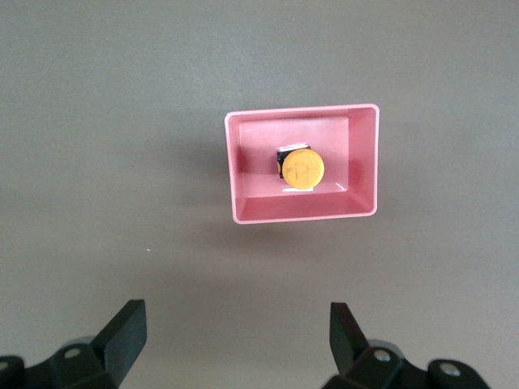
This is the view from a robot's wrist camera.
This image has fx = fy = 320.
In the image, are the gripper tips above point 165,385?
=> yes
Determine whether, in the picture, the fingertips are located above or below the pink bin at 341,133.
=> below
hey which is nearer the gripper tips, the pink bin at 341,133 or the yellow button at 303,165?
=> yellow button
